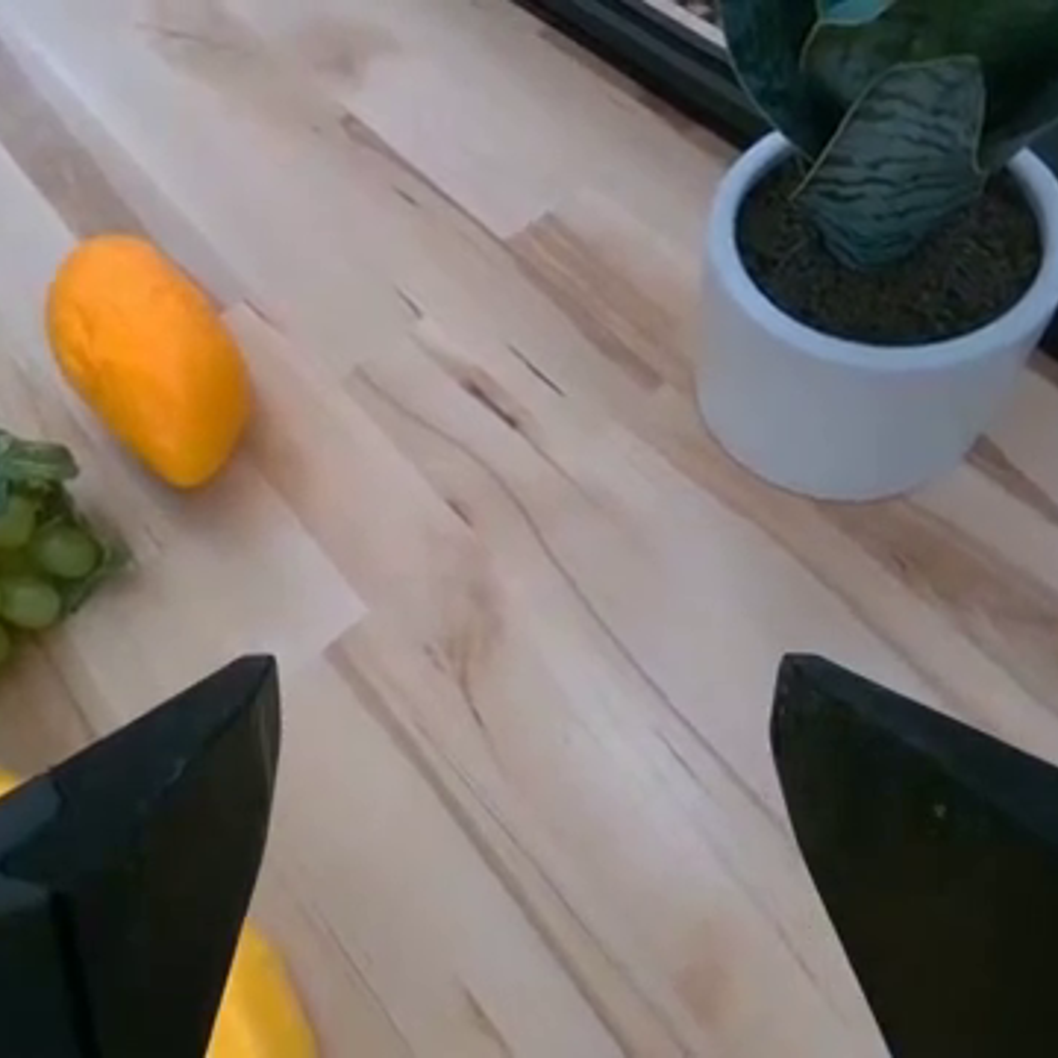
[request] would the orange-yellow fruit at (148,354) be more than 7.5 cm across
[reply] No.
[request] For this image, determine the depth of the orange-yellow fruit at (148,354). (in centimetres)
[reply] 31.8 cm.
